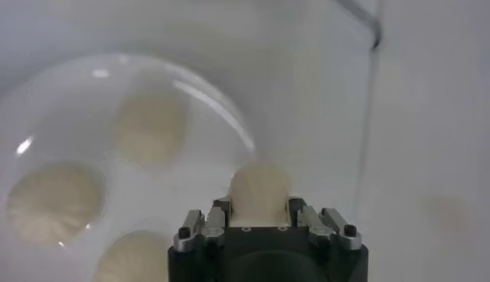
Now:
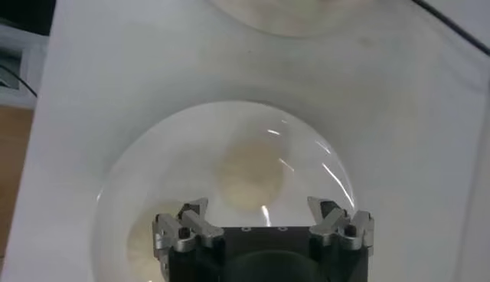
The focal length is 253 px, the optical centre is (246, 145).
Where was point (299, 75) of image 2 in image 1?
[194, 30]
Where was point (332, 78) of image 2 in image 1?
[228, 33]
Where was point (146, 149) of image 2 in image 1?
[24, 104]
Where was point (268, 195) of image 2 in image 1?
[170, 149]
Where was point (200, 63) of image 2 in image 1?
[84, 14]
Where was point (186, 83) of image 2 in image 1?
[69, 35]
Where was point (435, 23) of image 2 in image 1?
out of view
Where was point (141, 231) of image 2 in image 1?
[26, 194]
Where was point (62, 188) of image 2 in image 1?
out of view
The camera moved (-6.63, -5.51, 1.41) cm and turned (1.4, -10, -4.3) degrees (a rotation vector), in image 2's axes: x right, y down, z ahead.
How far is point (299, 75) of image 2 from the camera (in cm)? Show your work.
In image 1: (194, 30)
Lens distortion: small
Corrected for the turn = (194, 30) rotated by (-1.4, 10, 4.3) degrees = (247, 37)
Shift in x = 247 − 299 = -52 px
Pixels from centre = 247 − 246 = 1 px
Depth = (focal length × move right − pixels from centre × move ahead) ÷ shift = (253 × (-6.63) − 1 × 1.41) ÷ (-52) = (-1677.39 − 1.41) ÷ (-52) = -1678.8 ÷ (-52) = 32.3 cm
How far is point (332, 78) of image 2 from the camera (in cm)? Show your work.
In image 1: (228, 33)
Lens distortion: small
Corrected for the turn = (228, 33) rotated by (-1.4, 10, 4.3) degrees = (280, 40)
Shift in x = 280 − 332 = -52 px
Pixels from centre = 280 − 246 = 34 px
Depth = (focal length × move right − pixels from centre × move ahead) ÷ shift = (253 × (-6.63) − 34 × 1.41) ÷ (-52) = (-1677.39 − 47.94) ÷ (-52) = -1725.33 ÷ (-52) = 33.2 cm
